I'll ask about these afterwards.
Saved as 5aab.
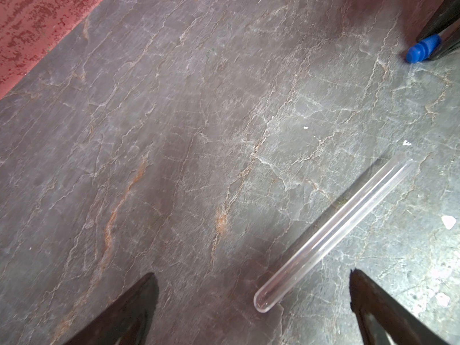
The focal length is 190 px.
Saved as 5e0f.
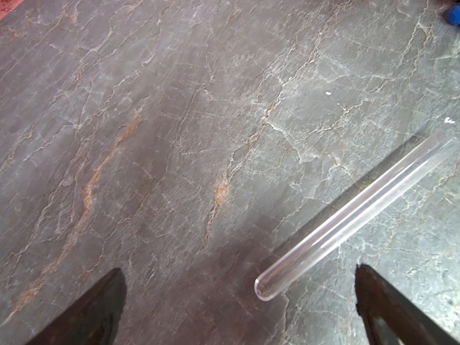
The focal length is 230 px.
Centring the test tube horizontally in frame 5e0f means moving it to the left.
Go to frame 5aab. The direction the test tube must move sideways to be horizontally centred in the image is left.
